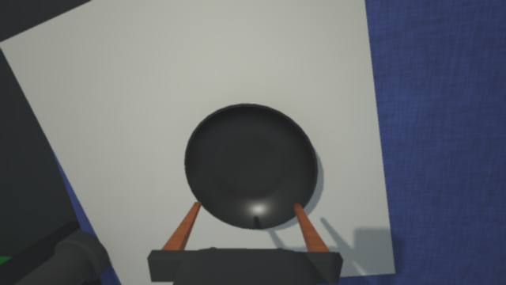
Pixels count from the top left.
Operator: How much more must the gripper move forward for its fingers to be level with the bowl at 251,166? Use a full sentence.
Robot: The forward offset of the bowl at 251,166 from the gripper's fingertips along the approach axis is 9.6 cm.
Operator: How much more must the gripper move forward for its fingers to be level with pixel 341,207? Use a full sentence.
Robot: The forward offset of pixel 341,207 from the gripper's fingertips along the approach axis is 7.9 cm.
Operator: How much more must the gripper move forward for its fingers to be level with pixel 176,6? Use a full sentence.
Robot: The forward offset of pixel 176,6 from the gripper's fingertips along the approach axis is 12.1 cm.
Operator: How much more must the gripper move forward for its fingers to be level with pixel 127,227? Use a full sentence.
Robot: The forward offset of pixel 127,227 from the gripper's fingertips along the approach axis is 12.8 cm.
